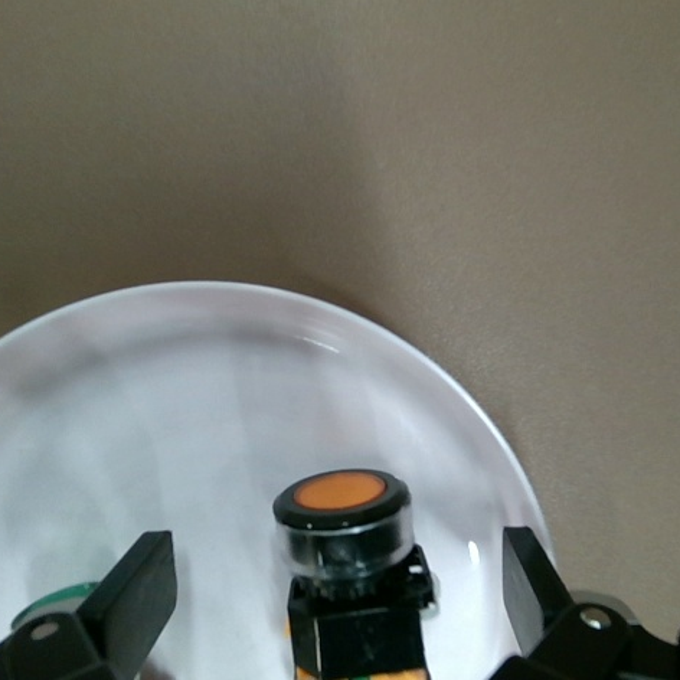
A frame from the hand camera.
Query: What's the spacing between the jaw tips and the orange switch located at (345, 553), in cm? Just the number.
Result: 3.9
